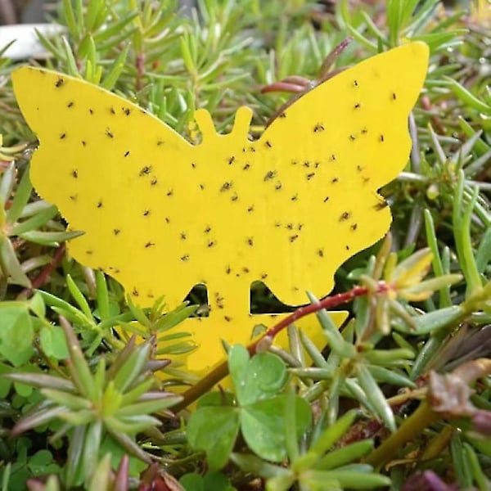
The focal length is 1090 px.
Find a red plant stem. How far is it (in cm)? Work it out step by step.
Position in the image: (269, 335)
Opposite edges: (173, 407), (382, 282)
Span in the image = sqrt((382 - 173)^2 + (407 - 282)^2) = 244 px
True span ≈ 7.1 cm
Distance from the camera = focal length * true span / span in the image = 1090 * 7.1 / 244 = 31.7 cm
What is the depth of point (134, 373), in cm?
30.0
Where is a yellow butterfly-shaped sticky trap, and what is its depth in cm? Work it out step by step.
Position in the image: (226, 190)
Opposite edges: (42, 196), (403, 167)
Span in the image = sqrt((403 - 42)^2 + (196 - 167)^2) = 362 px
True span ≈ 11.8 cm
Distance from the camera = focal length * true span / span in the image = 1090 * 11.8 / 362 = 35.5 cm
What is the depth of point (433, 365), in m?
0.333
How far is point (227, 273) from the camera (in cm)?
36.3
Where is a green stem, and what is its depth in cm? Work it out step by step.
Position in the image: (403, 434)
Opposite edges: (371, 465), (432, 409)
Span in the image = sqrt((432 - 371)^2 + (465 - 409)^2) = 83 px
True span ≈ 2.3 cm
Distance from the camera = focal length * true span / span in the image = 1090 * 2.3 / 83 = 30.2 cm
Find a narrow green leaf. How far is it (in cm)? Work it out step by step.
Position in the image: (376, 397)
Opposite edges: (358, 364), (394, 430)
Span in the image = sqrt((394 - 358)^2 + (430 - 364)^2) = 75 px
True span ≈ 2.1 cm
Distance from the camera = focal length * true span / span in the image = 1090 * 2.1 / 75 = 30.5 cm
